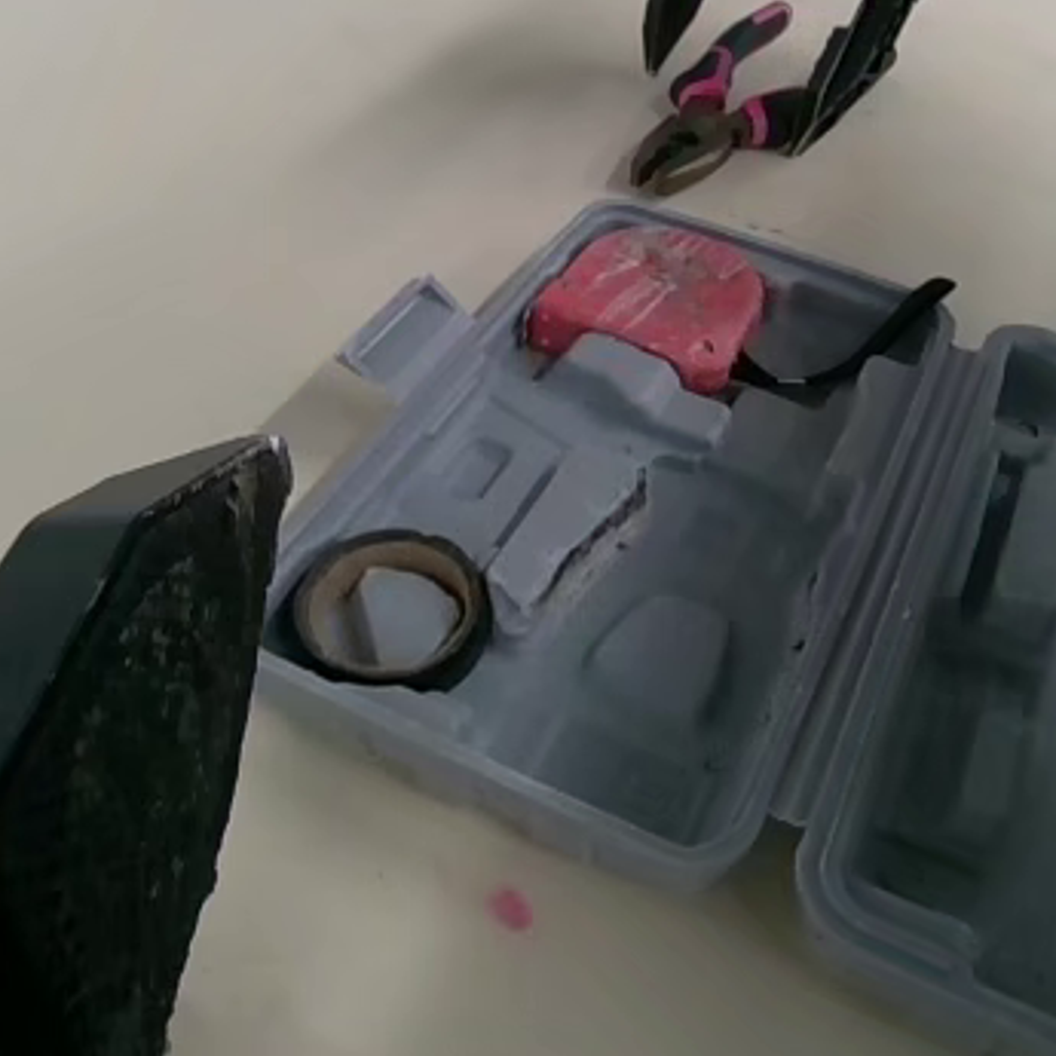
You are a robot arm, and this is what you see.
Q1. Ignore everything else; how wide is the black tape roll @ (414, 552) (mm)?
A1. approximately 45 millimeters

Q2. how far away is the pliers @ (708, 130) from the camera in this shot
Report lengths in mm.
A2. approximately 435 millimeters

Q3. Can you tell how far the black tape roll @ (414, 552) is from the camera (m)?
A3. approximately 0.280 meters

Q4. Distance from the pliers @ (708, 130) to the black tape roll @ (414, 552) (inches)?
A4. approximately 8.6 inches

